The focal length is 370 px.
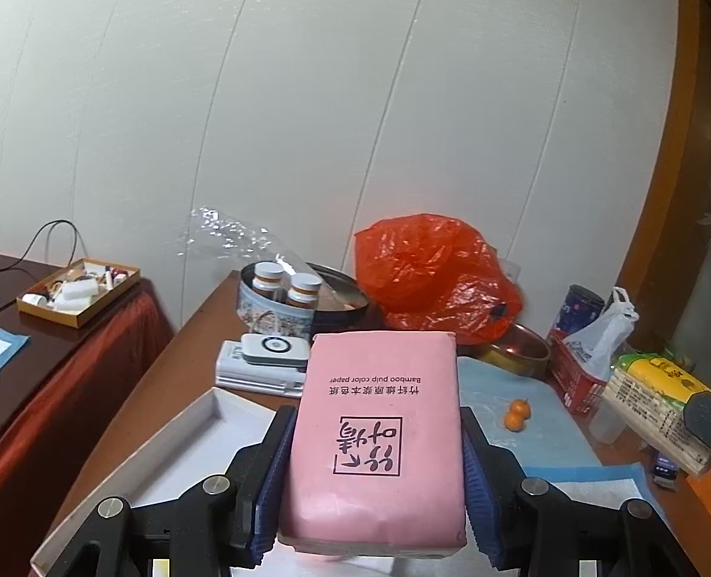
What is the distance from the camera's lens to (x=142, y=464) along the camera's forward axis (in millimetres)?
289

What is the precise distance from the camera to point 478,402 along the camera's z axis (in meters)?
0.590

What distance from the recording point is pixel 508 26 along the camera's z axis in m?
0.675

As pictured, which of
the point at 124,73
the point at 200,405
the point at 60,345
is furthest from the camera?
the point at 124,73

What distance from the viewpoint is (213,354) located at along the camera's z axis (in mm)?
533

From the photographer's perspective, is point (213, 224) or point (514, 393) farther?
point (213, 224)

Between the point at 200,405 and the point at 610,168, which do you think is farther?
the point at 610,168

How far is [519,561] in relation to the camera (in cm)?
5.4

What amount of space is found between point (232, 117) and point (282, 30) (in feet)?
0.776

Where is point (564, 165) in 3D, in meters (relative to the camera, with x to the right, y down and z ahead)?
(0.521, -0.327, 0.798)

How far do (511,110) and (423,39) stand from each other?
26.4 cm

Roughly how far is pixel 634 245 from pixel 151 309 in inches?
52.68

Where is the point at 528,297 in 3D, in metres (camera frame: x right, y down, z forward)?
(0.463, 0.017, 0.920)

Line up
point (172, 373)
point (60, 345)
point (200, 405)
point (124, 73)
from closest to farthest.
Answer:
point (200, 405)
point (172, 373)
point (60, 345)
point (124, 73)

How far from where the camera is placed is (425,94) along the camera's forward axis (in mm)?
746

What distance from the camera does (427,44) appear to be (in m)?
0.701

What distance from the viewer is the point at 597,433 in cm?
53.5

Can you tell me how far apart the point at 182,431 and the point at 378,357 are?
13.41 inches

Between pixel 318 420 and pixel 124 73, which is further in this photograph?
pixel 124 73

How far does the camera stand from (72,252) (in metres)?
0.828

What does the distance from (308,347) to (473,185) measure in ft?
1.845

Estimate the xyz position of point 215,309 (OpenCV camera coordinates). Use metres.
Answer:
(-0.266, 0.035, 0.670)

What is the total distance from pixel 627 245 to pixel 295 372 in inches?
38.97
